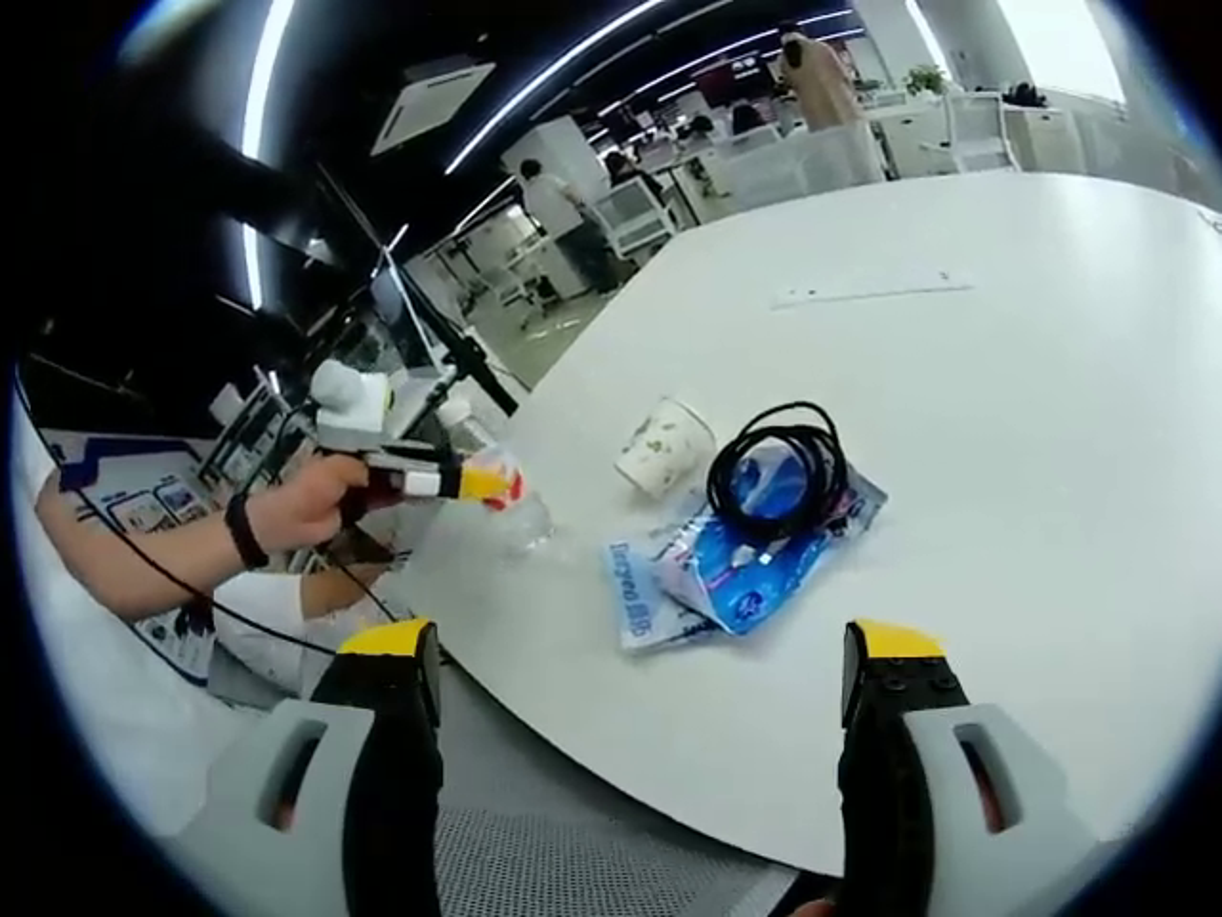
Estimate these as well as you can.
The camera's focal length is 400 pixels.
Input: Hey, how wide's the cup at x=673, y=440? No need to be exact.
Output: ~0.06 meters.
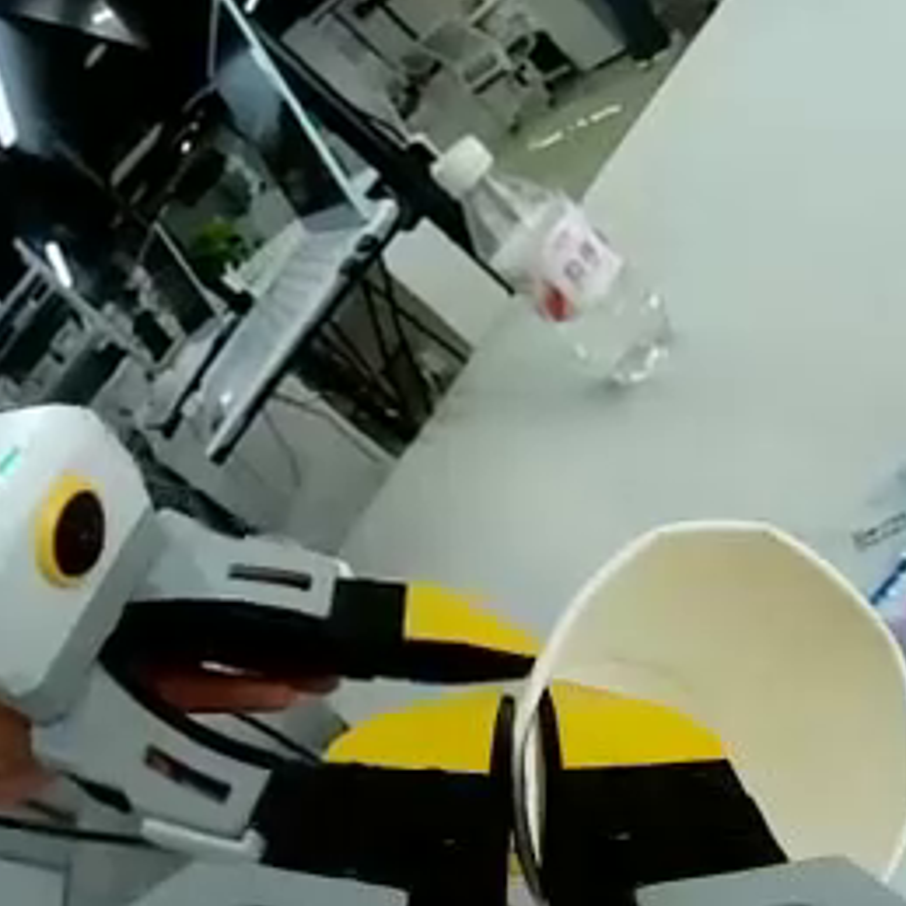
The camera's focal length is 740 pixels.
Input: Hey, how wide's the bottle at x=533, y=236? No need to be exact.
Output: ~0.06 meters.
